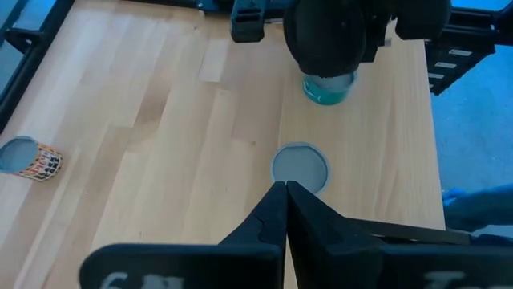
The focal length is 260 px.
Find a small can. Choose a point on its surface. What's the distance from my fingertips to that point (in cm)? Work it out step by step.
Where the fingertips would meet: pixel (282, 192), depth ≈ 11.0 cm
Small can: pixel (30, 160), depth ≈ 41.1 cm
Forward = object depth − fingertip depth = 41.1 − 11.0 = 30.1 cm
Right of the fingertips ≈ -37.5 cm
Down from the fingertips ≈ 0.2 cm
Total distance = √(forward² + right² + down²) = √(30.1² + (-37.5)² + 0.2²) = 48.1 cm
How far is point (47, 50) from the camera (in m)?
0.56
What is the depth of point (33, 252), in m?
0.41
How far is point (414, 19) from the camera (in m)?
0.21
